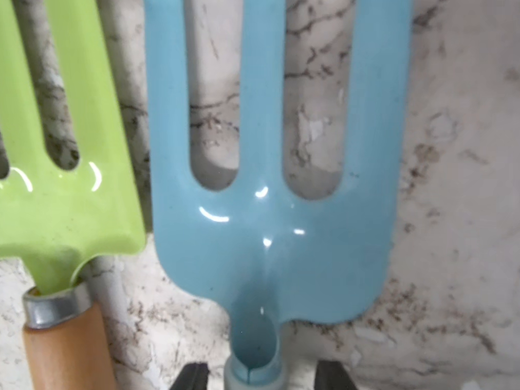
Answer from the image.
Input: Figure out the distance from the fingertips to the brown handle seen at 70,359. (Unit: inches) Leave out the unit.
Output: 2.2
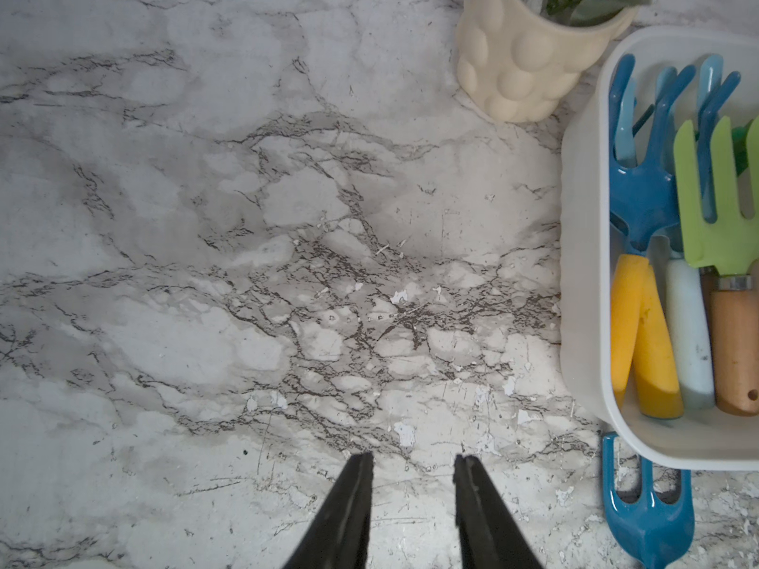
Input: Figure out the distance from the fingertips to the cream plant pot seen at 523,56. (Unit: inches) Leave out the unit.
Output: 8.2
